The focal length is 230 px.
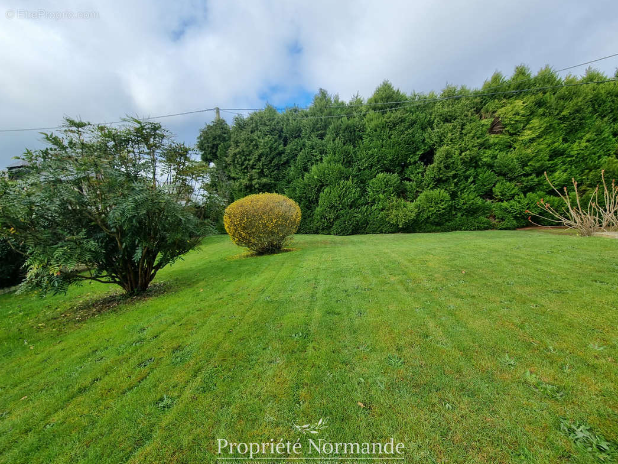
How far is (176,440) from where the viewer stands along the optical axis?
1.49 meters

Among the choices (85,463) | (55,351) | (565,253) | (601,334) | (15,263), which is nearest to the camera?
(85,463)

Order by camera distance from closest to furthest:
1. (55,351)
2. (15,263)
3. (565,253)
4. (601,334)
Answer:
(601,334)
(55,351)
(565,253)
(15,263)

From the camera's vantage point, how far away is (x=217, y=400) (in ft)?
5.83

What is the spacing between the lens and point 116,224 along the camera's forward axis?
3.81 m

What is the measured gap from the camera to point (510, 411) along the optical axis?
4.94 feet

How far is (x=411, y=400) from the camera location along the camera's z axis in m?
1.66

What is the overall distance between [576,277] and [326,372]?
410cm

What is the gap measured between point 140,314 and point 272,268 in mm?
2740

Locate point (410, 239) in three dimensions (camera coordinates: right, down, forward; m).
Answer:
(4.11, 0.27, 9.17)

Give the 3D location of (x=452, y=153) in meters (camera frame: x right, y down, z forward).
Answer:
(6.88, -3.74, 10.82)

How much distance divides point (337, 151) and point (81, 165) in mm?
10428

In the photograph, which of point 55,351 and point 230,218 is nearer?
point 55,351

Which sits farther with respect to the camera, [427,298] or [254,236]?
[254,236]

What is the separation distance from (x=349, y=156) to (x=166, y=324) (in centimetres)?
1122

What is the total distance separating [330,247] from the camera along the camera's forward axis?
26.5ft

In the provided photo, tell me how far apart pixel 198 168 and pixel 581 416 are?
5.68 m

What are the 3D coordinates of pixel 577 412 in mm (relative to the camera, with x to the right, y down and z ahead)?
(1715, 1149, 1452)

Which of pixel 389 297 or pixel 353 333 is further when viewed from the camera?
pixel 389 297

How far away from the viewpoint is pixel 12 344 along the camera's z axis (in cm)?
312

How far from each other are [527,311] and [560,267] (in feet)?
6.40

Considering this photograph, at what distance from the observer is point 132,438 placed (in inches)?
60.0

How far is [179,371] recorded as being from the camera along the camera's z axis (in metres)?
2.15
